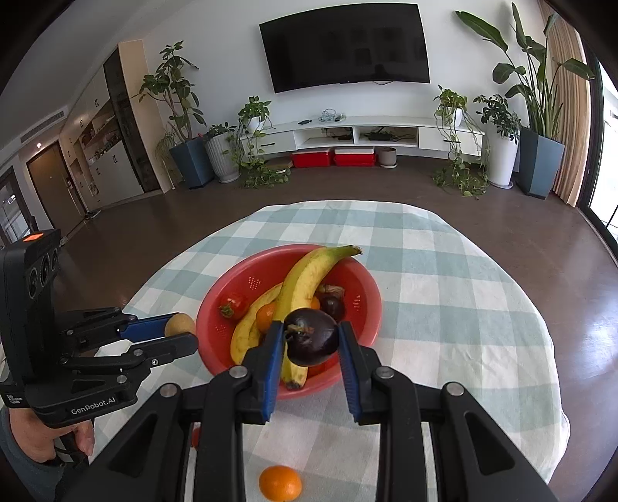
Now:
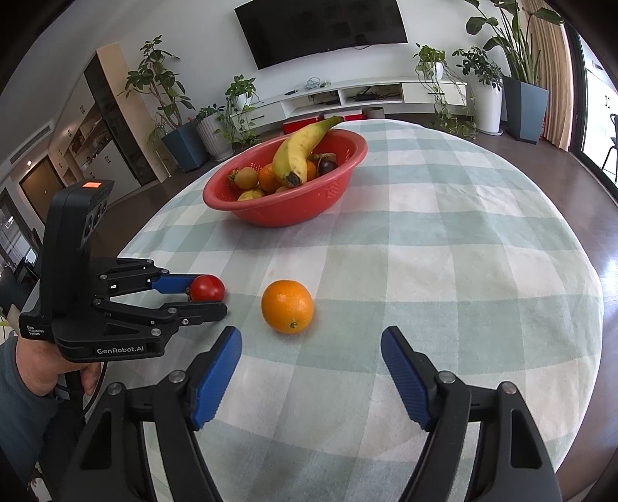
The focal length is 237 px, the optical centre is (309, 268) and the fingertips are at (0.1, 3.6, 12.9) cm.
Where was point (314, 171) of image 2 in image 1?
[317, 308]
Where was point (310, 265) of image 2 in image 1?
[302, 439]
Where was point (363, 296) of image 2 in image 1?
[345, 475]
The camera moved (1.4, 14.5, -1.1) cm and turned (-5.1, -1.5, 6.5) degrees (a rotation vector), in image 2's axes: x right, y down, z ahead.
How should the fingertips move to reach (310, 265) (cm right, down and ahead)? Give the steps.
Match in image 1: (302, 439)
Lens distortion: too large to triangulate
Depth by eye ≈ 20.4 cm
Right of the camera = (x - centre x) * depth / focal length = (310 - 309) * 20.4 / 237 = 0.1 cm
Down from the camera = (y - centre y) * depth / focal length = (265 - 268) * 20.4 / 237 = -0.3 cm
From the fingertips = (right, down, depth) - fingertips = (0.1, -0.3, 20.4) - (0.1, 3.6, 12.9) = (0.0, -3.9, 7.5) cm
Between the fingers? no
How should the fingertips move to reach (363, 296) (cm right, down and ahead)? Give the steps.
Match in image 1: (345, 475)
Lens distortion: too large to triangulate
Depth by eye ≈ 17.1 cm
Right of the camera = (x - centre x) * depth / focal length = (363 - 309) * 17.1 / 237 = 3.9 cm
Down from the camera = (y - centre y) * depth / focal length = (296 - 268) * 17.1 / 237 = 2.0 cm
From the fingertips = (right, down, depth) - fingertips = (3.9, 2.0, 17.1) - (0.1, 3.6, 12.9) = (3.8, -1.6, 4.2) cm
Between the fingers? no
